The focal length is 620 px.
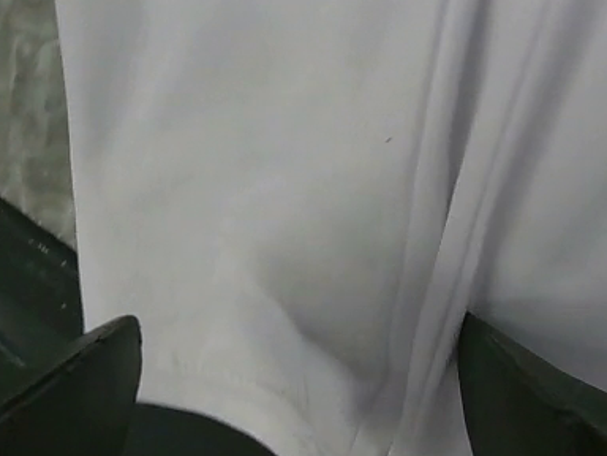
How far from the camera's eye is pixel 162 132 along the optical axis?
172mm

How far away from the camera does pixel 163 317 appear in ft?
0.644

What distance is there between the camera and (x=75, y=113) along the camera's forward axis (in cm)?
18.4

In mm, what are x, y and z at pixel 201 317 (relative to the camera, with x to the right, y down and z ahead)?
(-31, 27, 188)

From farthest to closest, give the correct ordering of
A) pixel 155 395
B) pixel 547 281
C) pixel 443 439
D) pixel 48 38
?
1. pixel 155 395
2. pixel 48 38
3. pixel 443 439
4. pixel 547 281

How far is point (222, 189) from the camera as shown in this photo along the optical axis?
169 mm

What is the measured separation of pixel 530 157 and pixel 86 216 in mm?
135

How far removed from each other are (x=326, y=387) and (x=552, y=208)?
3.17 inches

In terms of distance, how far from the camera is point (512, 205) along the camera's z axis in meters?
0.129

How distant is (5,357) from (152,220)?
0.130m

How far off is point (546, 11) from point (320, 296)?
0.278ft

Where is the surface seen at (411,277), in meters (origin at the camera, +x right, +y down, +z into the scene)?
(0.026, 0.012, 0.146)

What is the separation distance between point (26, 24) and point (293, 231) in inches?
4.17

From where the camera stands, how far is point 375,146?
14.0 cm

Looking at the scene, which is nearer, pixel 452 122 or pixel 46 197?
pixel 452 122

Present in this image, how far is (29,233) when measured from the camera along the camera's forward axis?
0.747 feet

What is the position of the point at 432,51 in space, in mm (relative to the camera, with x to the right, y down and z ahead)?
(26, -35, 126)

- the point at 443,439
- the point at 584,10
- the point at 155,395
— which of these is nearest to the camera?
the point at 584,10

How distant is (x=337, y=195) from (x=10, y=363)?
19.0 centimetres

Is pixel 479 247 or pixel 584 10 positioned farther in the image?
pixel 479 247

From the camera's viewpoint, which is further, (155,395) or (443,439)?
(155,395)

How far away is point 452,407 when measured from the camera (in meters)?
0.155

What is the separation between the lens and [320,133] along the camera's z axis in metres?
0.147
